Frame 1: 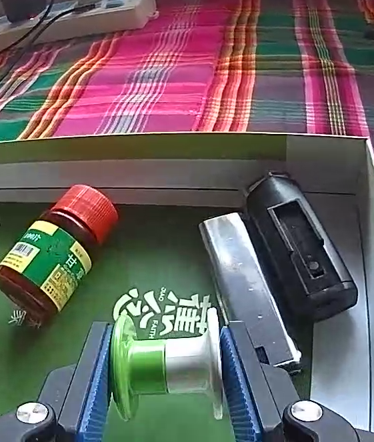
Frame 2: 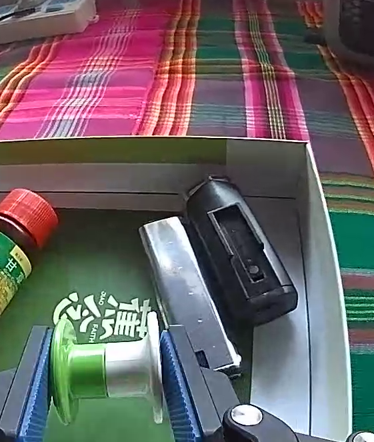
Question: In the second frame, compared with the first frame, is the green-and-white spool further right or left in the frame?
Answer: Left

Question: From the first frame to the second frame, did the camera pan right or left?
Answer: Right

